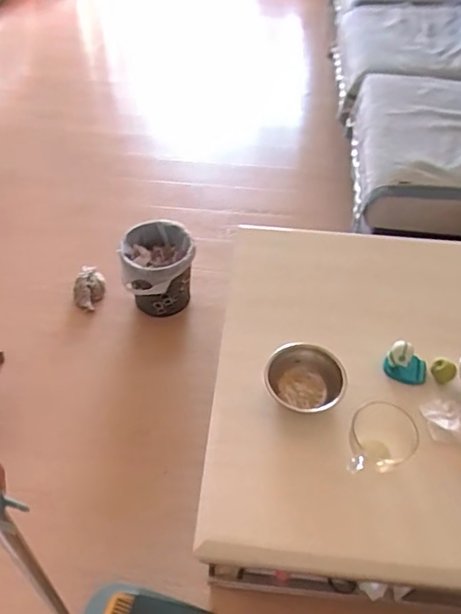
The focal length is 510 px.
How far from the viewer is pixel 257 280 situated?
116.8cm

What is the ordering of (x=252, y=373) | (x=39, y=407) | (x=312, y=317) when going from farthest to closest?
(x=39, y=407) > (x=312, y=317) > (x=252, y=373)

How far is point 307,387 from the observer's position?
0.978 m

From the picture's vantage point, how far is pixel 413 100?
71.48 inches

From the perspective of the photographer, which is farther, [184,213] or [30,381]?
[184,213]

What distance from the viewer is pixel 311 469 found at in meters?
0.892

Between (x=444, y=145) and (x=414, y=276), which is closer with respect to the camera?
(x=414, y=276)

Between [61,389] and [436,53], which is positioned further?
[436,53]

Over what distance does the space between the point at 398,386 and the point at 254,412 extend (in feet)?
0.945

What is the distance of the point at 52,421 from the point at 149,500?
0.372 metres

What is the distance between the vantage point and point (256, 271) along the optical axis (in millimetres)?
1179

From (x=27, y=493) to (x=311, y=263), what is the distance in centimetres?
90.0

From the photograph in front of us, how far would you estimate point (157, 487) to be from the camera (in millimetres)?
1289

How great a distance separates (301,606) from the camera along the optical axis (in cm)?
111.2

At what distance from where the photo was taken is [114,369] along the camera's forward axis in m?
1.565

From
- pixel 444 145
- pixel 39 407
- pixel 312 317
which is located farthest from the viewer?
pixel 444 145

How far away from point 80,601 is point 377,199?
4.307 ft

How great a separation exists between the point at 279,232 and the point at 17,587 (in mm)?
1009

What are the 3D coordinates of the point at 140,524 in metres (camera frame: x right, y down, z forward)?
(-0.219, 0.527, 1.226)

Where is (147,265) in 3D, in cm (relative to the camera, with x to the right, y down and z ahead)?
(-25.8, -13.0, 157.5)

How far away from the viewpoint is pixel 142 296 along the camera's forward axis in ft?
5.107

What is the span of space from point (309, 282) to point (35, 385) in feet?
2.894

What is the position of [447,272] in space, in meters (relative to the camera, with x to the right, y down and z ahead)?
(0.489, -0.078, 1.146)
